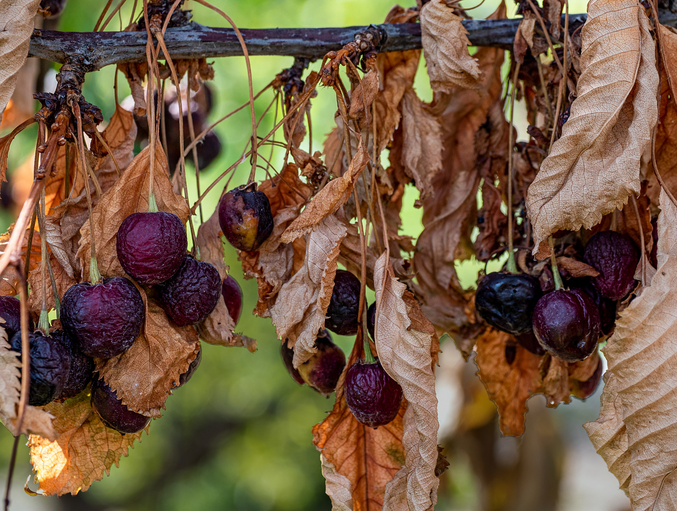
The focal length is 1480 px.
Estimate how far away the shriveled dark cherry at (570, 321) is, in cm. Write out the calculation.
Edge pixels: (571, 289), (571, 362)
Real size ≈ 2.0 cm
Apparent size = 362 - 289 = 73 px
Depth = focal length × real size / apparent size = 1480 × 2.0 / 73 = 40.5 cm
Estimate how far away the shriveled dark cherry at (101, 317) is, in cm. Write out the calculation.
Edge pixels: (60, 317), (144, 317)
Real size ≈ 2.2 cm
Apparent size = 144 - 60 = 84 px
Depth = focal length × real size / apparent size = 1480 × 2.2 / 84 = 38.8 cm
